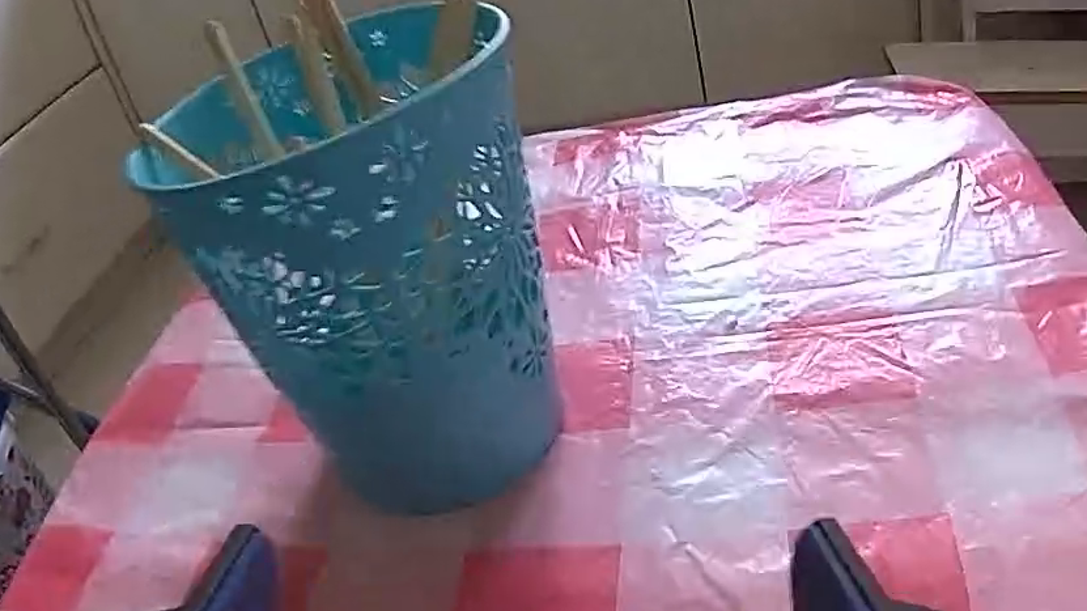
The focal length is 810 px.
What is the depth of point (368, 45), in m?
0.298
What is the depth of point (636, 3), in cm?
121.0
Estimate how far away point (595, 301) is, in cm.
38.2
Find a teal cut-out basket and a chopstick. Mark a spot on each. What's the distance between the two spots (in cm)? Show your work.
Teal cut-out basket: at (373, 264), depth ~ 22.0 cm
Chopstick: at (161, 140), depth ~ 24.6 cm
Gap across the image ~ 9.4 cm
Depth gap = 24.6 - 22.0 = 2.6 cm
Straight-line distance = sqrt(gap across the image**2 + depth gap**2) = sqrt(9.4**2 + 2.6**2) = 9.8 cm
